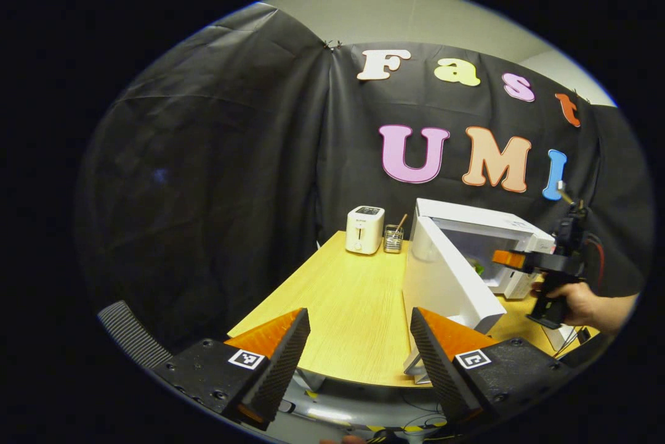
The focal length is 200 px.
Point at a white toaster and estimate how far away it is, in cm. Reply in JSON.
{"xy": [364, 230], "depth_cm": 67.8}
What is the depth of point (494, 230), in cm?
40.8
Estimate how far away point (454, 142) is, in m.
0.725
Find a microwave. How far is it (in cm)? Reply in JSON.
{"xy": [491, 231], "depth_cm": 41.1}
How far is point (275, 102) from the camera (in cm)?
52.7
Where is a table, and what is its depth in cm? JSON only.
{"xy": [349, 296], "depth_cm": 46.8}
